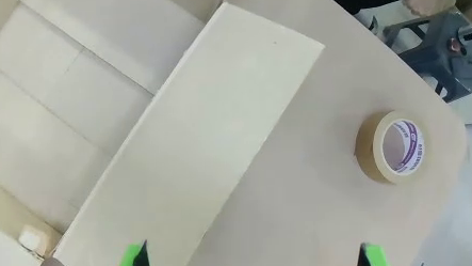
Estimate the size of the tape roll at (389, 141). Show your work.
Physical span ~ 10.2 cm
Edges: (391, 111), (391, 183)
Apparent span = 183 - 111 = 72 px
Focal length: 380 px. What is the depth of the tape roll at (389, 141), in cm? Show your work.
Distance = focal length * physical span / apparent span = 380 * 10.2 / 72 = 53.8 cm
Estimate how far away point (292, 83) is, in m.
0.368
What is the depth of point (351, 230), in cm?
54.5
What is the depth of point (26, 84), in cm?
45.3
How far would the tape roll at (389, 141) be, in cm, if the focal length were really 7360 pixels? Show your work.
Distance = focal length * physical span / apparent span = 7360 * 10.2 / 72 = 1042.7 cm
